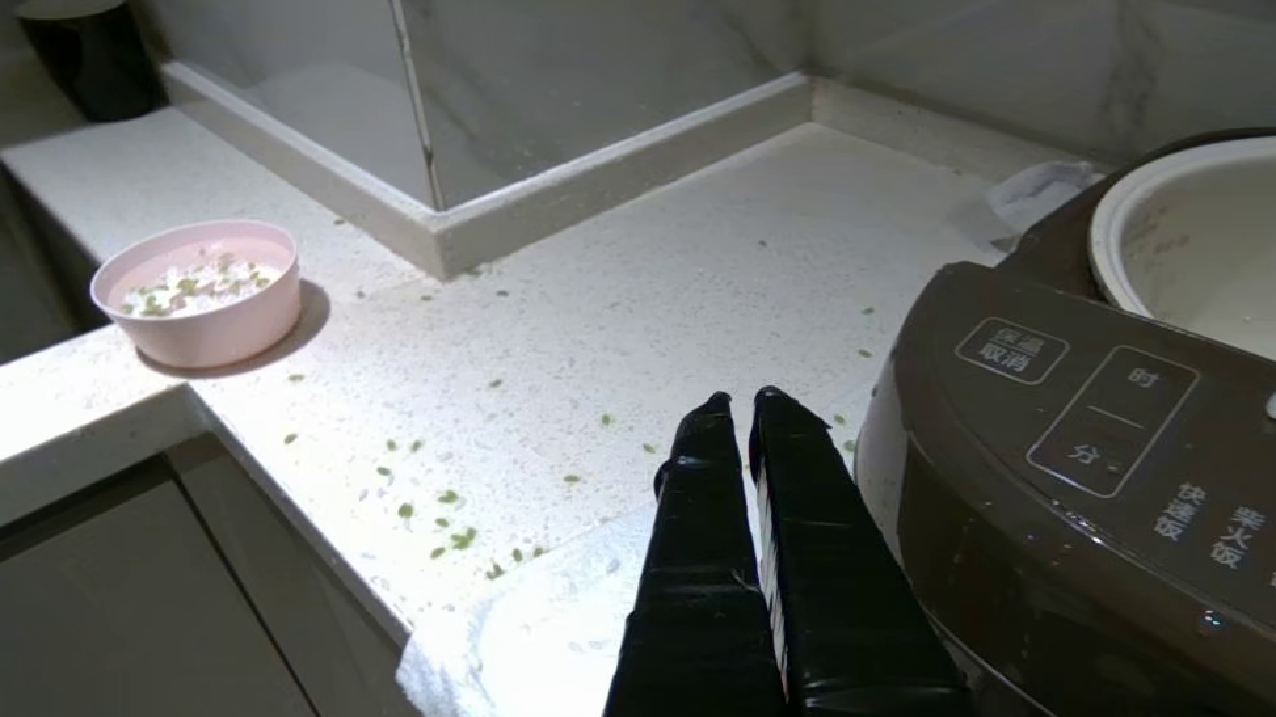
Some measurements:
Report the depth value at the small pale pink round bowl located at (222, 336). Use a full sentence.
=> The distance from the camera to the small pale pink round bowl located at (222, 336) is 51 cm.
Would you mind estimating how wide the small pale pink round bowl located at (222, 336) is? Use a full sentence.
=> The small pale pink round bowl located at (222, 336) has a width of 12 cm.
